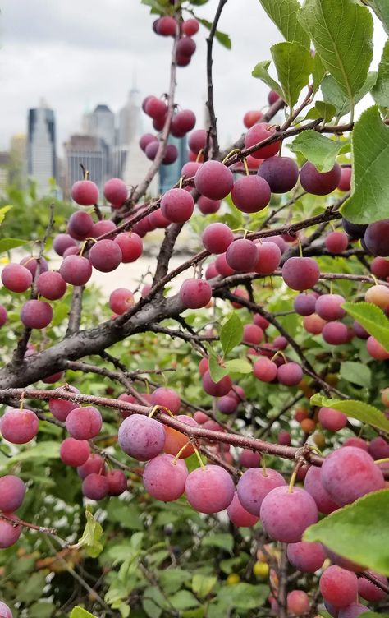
i need the depth for the green leaf seen at (292, 68)
In m, please. Answer in JSON.
Answer:
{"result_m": 0.388}
How far from the camera would you say the ripe purple plum seen at (350, 475) is? In m, please. Answer in JSON.
Answer:
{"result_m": 0.302}
For point (200, 493) and point (86, 341), whose distance to the camera is larger? Answer in JSON.
Answer:
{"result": "point (86, 341)"}
I'd like to know the distance between the green leaf seen at (292, 68) and the ripe purple plum seen at (350, 475). In m, please. Answer in JSON.
Answer:
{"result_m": 0.203}
